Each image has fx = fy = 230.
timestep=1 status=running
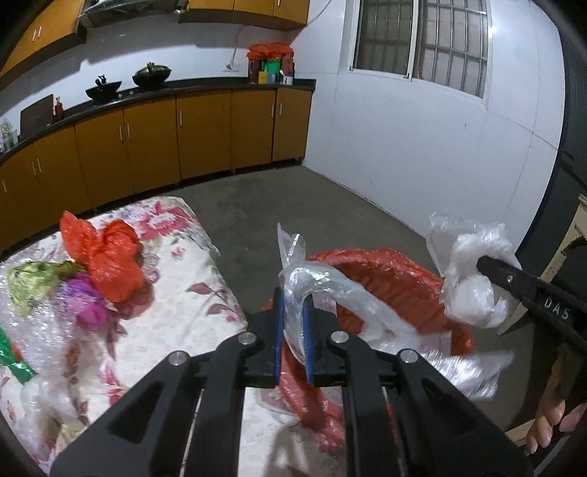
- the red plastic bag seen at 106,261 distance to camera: 19.2 centimeters.
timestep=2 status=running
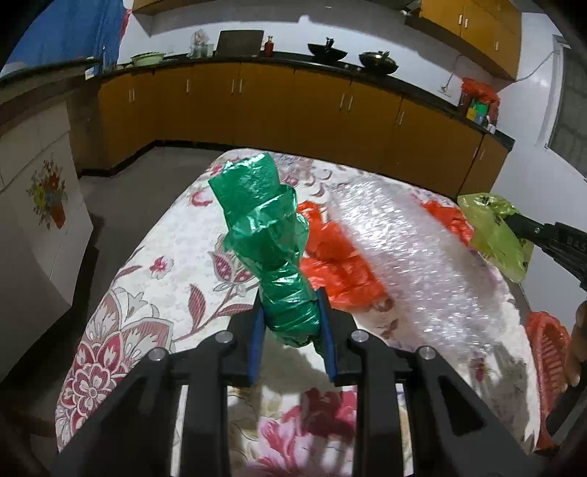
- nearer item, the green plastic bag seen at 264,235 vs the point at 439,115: The green plastic bag seen at 264,235.
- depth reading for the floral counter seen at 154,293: 17.4 centimeters.
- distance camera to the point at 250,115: 141.7 centimeters.
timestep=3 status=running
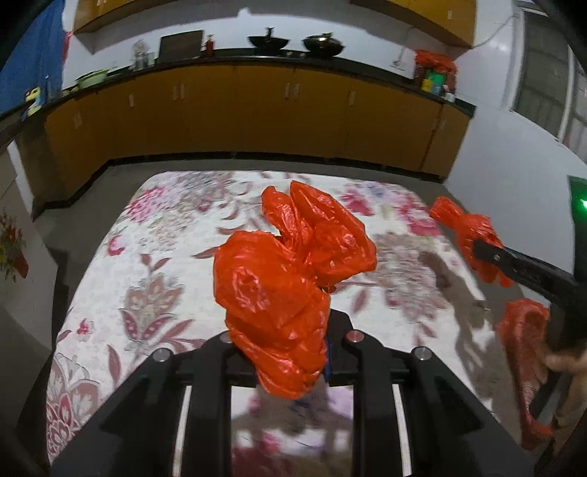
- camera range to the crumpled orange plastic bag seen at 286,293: 6.9 centimeters.
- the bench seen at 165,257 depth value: 23.8 centimeters.
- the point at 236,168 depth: 143.9 centimeters.
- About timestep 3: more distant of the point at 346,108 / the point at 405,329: The point at 346,108.
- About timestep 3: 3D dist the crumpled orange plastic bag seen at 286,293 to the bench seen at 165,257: 22.6 centimeters.
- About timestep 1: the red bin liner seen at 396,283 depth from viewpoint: 33.4 centimeters.
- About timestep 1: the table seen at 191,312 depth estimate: 22.9 centimeters.
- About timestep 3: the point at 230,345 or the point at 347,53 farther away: The point at 347,53.
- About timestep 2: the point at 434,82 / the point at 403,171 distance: 105.7 centimeters.
